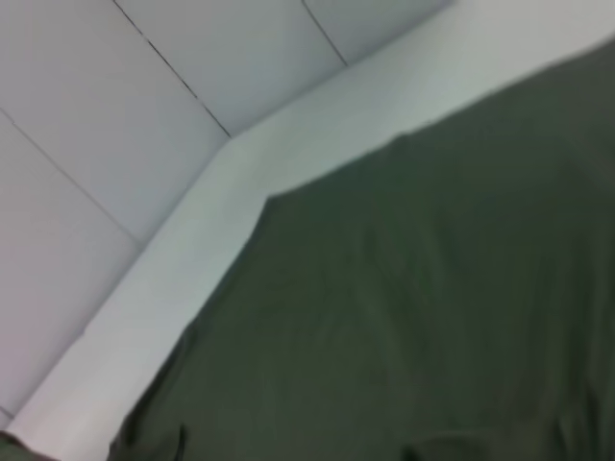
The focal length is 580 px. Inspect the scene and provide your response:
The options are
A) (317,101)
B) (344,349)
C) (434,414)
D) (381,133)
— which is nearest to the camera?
(434,414)

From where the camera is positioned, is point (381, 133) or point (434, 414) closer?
point (434, 414)

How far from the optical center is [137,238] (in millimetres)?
1171

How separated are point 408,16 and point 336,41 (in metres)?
0.151

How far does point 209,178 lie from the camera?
4.042 feet

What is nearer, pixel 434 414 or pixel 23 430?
pixel 434 414

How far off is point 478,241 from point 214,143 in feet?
3.301

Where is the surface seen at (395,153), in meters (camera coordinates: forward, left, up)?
(0.686, -0.097, 0.094)

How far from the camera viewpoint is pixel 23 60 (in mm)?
1072

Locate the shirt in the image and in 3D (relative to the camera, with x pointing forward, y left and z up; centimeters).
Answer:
[423, 307], at (43.5, -8.2, -5.6)

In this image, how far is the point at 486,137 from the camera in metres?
0.569

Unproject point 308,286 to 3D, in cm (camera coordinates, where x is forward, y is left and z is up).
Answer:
(58.3, 0.4, -5.4)

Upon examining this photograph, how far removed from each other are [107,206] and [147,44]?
0.391 metres

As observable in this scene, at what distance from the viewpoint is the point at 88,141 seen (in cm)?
113.7

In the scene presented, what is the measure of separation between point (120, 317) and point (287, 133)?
1.432 ft

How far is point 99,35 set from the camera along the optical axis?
120.1 cm

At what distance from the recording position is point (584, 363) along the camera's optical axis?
0.317 meters

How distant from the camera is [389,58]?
100.8cm
